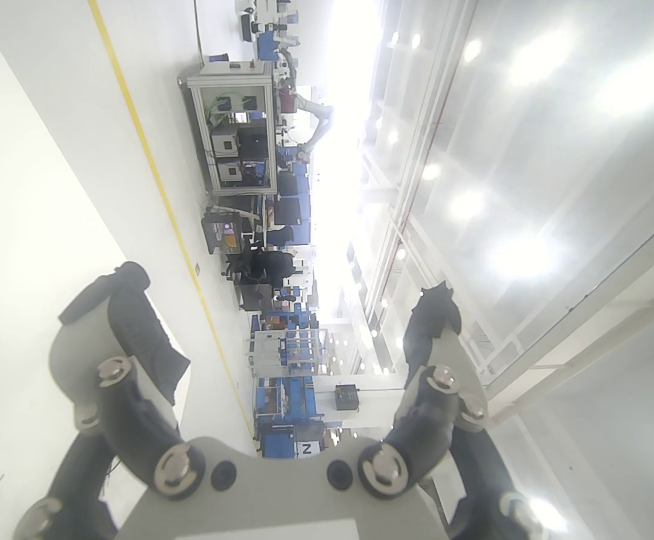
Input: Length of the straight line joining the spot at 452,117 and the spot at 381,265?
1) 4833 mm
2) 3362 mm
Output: 2)
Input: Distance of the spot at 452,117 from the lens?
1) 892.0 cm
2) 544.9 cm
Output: 2)
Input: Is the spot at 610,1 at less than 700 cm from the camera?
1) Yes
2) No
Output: 1)
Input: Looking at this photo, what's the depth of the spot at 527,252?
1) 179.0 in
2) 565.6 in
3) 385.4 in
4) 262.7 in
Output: 1)
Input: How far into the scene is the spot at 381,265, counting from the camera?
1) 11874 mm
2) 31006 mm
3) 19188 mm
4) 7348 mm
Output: 4)
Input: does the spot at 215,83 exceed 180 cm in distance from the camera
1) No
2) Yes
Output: 2)
